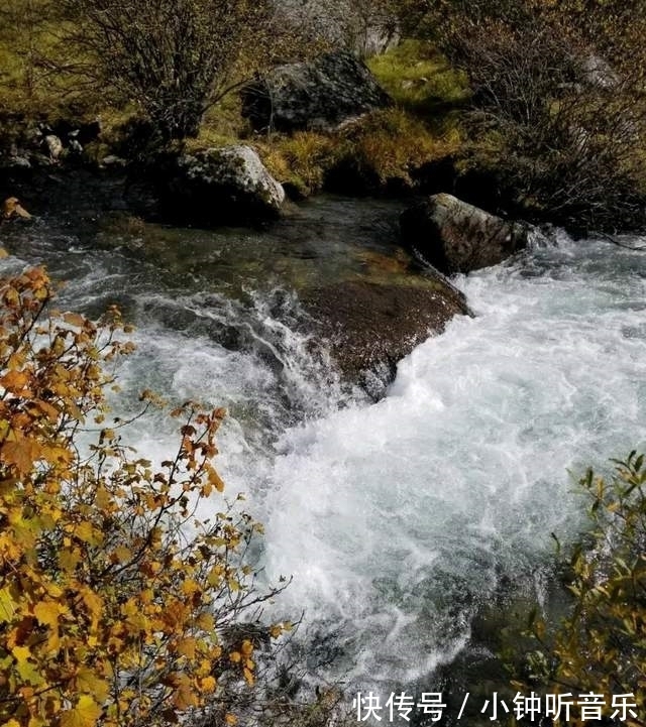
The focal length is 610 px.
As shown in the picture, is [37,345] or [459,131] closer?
[37,345]

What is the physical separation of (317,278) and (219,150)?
3.64 m

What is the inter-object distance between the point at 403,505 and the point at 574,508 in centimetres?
151

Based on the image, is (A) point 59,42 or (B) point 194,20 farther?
(A) point 59,42

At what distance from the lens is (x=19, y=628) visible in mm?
1801

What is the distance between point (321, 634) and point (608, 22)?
1170 centimetres

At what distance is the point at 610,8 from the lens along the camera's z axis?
11898mm

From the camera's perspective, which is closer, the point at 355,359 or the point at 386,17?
the point at 355,359

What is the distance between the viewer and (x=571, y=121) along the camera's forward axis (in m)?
10.8

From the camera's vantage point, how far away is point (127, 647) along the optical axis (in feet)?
7.54

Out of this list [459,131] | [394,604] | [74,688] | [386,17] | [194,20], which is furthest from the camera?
[386,17]

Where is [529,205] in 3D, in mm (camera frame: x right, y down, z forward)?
(3823, -2935, 11234)

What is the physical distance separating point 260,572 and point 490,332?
4.79m

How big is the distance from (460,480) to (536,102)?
855cm

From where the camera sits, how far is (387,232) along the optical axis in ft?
32.8

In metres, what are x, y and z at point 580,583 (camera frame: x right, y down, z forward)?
(0.98, 0.83, 2.30)

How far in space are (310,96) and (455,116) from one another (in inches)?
131

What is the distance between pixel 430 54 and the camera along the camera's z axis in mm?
16719

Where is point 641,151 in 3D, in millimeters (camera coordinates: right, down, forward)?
(5852, -3895, 11148)

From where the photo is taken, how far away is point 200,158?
1023 cm

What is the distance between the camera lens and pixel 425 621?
445 centimetres

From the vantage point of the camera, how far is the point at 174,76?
37.0 feet

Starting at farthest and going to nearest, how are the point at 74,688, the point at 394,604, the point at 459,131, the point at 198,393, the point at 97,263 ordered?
the point at 459,131, the point at 97,263, the point at 198,393, the point at 394,604, the point at 74,688
